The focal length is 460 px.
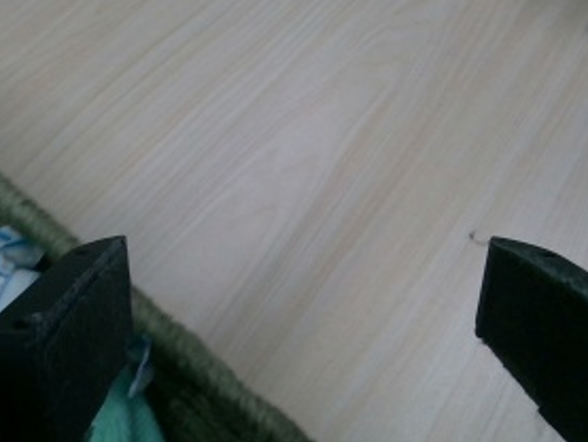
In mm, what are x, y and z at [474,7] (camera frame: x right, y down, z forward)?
(130, -154, 344)

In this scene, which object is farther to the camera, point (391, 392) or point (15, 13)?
point (15, 13)

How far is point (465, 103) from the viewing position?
30.7 cm

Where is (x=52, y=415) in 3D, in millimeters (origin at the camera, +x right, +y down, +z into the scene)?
(-35, 28, 64)

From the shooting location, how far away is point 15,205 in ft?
0.57

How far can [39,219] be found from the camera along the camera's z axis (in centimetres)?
17.5

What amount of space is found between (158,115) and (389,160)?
14.4 centimetres

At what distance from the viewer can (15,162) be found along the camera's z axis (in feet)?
0.85

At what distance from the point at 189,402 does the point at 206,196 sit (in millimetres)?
112

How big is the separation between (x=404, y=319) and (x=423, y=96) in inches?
5.83

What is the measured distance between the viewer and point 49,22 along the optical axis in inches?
11.99

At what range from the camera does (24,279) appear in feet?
0.61

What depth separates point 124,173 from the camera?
10.37 inches

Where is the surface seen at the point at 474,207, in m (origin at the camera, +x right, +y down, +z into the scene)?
(0.105, -0.008, 0.277)

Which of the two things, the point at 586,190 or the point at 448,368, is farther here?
the point at 586,190

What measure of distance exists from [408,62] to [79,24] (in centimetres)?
22.4

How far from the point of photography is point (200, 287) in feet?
0.79

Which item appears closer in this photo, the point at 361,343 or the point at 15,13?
the point at 361,343

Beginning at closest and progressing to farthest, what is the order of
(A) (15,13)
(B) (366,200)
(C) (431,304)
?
(C) (431,304), (B) (366,200), (A) (15,13)

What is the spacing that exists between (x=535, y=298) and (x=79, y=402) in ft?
0.26

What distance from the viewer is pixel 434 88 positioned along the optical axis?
0.31 m

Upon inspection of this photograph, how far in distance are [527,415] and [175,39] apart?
0.992ft

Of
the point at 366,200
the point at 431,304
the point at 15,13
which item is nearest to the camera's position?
the point at 431,304
